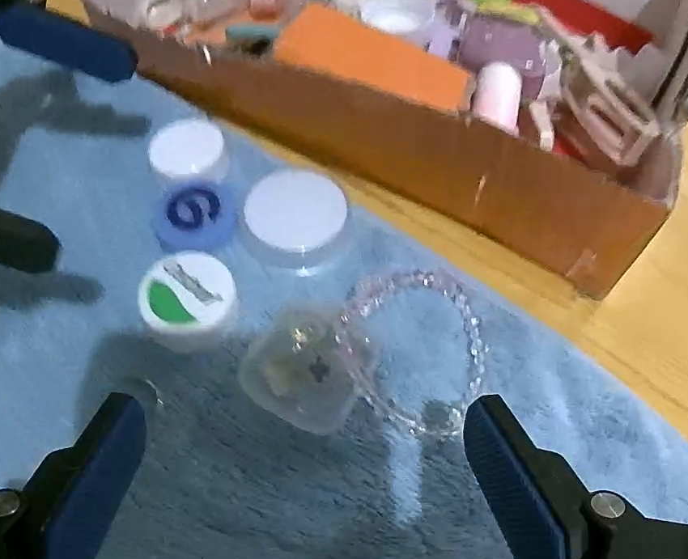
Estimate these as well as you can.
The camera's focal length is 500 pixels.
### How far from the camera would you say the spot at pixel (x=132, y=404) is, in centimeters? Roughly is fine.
about 10 cm

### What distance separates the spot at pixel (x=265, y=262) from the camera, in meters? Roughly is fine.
about 0.17 m

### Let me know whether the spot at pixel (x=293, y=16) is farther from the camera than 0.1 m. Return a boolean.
true

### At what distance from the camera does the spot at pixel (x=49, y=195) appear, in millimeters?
about 181 mm

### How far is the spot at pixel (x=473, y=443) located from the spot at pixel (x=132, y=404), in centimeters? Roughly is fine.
about 8 cm

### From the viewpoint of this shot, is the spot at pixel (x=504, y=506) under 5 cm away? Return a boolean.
false

